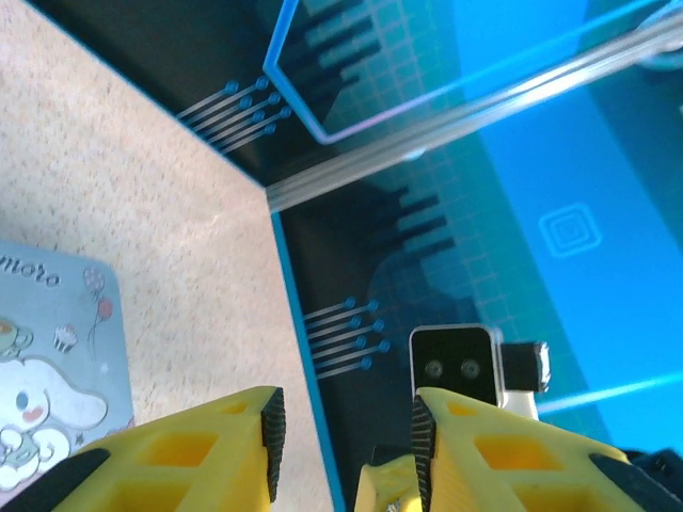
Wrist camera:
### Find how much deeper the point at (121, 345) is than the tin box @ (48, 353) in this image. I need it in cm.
4.6 cm

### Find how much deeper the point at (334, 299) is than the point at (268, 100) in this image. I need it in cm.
14.6 cm

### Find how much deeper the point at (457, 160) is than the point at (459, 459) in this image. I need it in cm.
69.7 cm

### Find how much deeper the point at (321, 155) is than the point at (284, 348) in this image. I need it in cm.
13.9 cm

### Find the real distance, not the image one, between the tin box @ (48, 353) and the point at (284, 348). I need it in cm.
44.6 cm

